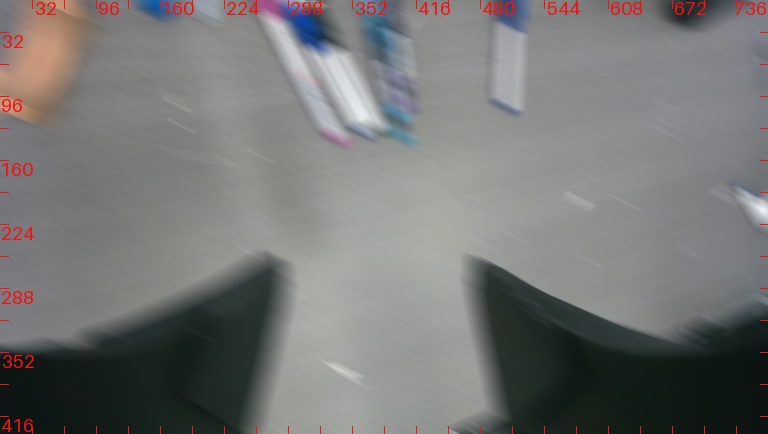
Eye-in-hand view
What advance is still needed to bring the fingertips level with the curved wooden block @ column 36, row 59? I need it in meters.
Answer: about 0.141 metres
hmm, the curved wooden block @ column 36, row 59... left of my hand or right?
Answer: left
